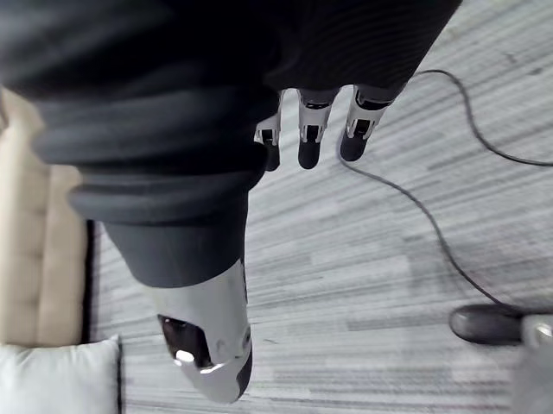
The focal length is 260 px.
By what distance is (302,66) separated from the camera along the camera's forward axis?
0.07 meters

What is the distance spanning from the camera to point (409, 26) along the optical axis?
0.204ft

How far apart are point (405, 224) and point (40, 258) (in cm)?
137.9

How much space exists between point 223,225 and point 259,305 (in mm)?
724

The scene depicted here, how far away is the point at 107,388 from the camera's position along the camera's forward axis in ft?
3.15

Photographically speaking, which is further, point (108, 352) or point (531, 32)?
point (108, 352)

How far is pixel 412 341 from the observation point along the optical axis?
523mm

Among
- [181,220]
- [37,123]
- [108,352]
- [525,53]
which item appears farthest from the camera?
[37,123]

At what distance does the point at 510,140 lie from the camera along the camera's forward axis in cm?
51.1

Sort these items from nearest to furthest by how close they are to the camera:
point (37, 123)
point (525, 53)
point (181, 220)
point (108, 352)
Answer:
point (181, 220) → point (525, 53) → point (108, 352) → point (37, 123)

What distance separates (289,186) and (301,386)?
1.697ft

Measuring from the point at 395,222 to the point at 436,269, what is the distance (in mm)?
124

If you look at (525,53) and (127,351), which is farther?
(127,351)

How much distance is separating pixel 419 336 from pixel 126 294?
1.13 metres

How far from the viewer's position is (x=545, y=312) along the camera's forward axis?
0.43m

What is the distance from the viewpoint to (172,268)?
0.06 meters

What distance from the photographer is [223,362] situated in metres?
0.07

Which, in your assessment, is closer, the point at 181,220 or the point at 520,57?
the point at 181,220

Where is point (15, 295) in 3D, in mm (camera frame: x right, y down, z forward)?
(-976, 302, 986)

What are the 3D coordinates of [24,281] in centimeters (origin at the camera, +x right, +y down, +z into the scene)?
(-97.4, 25.8, 102.7)

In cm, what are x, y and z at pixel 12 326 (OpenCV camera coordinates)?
(-95.8, 40.9, 95.3)

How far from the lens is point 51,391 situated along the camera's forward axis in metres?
0.87

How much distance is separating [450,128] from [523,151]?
0.446ft
